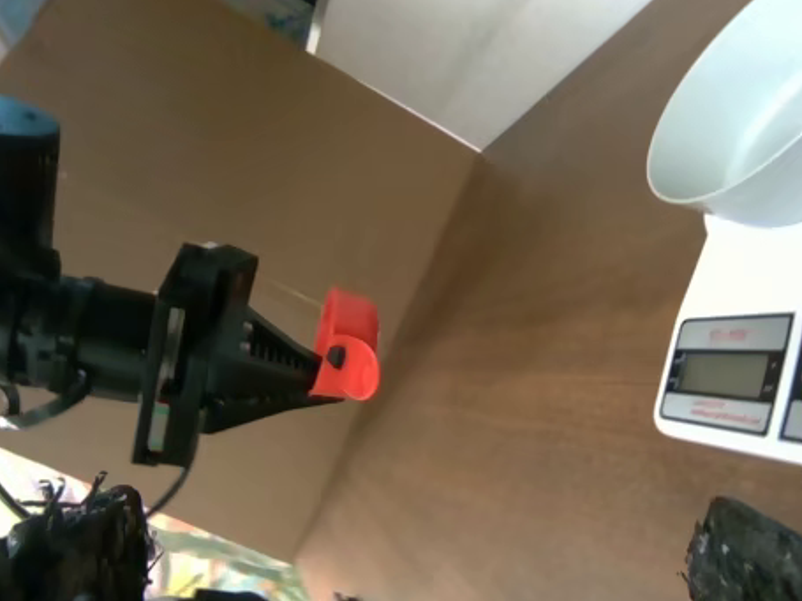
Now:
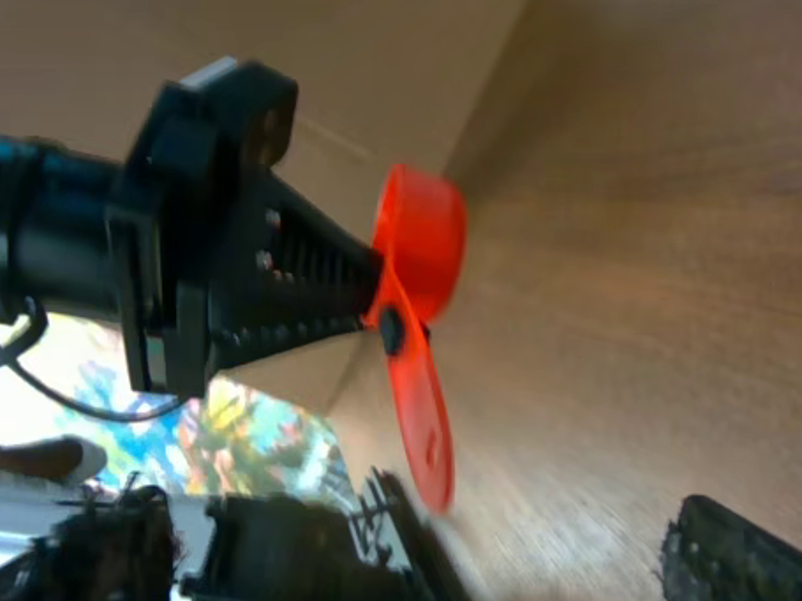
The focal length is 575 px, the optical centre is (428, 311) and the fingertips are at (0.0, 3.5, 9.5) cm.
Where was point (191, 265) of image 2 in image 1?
[198, 345]
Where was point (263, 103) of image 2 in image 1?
[239, 261]
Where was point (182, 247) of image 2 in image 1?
[193, 334]
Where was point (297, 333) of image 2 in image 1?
[265, 405]
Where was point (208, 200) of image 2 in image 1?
[210, 307]
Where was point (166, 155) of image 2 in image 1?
[190, 274]
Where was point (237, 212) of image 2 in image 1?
[224, 320]
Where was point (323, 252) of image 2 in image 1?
[281, 352]
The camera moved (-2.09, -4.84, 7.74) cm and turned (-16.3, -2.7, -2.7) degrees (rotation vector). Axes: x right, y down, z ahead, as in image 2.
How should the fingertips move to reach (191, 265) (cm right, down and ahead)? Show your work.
Same point in image 1: (198, 345)
Lens distortion: small
With the camera's turn undone = (198, 345) rotated by (16.3, 2.7, 2.7) degrees = (226, 170)
Disparity in y = 170 - 265 = -95 px
Pixels from centre = 170 - 311 = -141 px
Depth = (focal length * move down - pixels from centre * move ahead) / disparity = (575 * (-4.84) - (-141) * 7.74) / (-95) = (-2783 - (-1091.34)) / (-95) = -1691.66 / (-95) = 17.8 cm
Right of the camera = (x - centre x) * depth / focal length = (191 - 428) * 17.8 / 575 = -7.3 cm
Down from the camera = (y - centre y) * depth / focal length = (265 - 311) * 17.8 / 575 = -1.4 cm
From the fingertips = (right, down, depth) - fingertips = (-7.3, -1.4, 17.8) - (0.0, 3.5, 9.5) = (-7.3, -4.9, 8.3) cm
Would closing now pinch that exact spot? no
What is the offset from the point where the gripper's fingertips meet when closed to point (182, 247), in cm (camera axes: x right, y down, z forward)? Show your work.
Same point in image 1: (193, 334)
Lens distortion: small
With the camera's turn undone = (193, 334) rotated by (16.3, 2.7, 2.7) degrees = (220, 158)
Disparity in y = 158 - 247 = -89 px
Pixels from centre = 158 - 311 = -153 px
Depth = (focal length * move down - pixels from centre * move ahead) / disparity = (575 * (-4.84) - (-153) * 7.74) / (-89) = (-2783 - (-1184.22)) / (-89) = -1598.78 / (-89) = 18.0 cm
Right of the camera = (x - centre x) * depth / focal length = (182 - 428) * 18.0 / 575 = -7.7 cm
Down from the camera = (y - centre y) * depth / focal length = (247 - 311) * 18.0 / 575 = -2.0 cm
From the fingertips = (right, down, depth) - fingertips = (-7.7, -2.0, 18.0) - (0.0, 3.5, 9.5) = (-7.7, -5.5, 8.5) cm
Would closing now pinch that exact spot? no
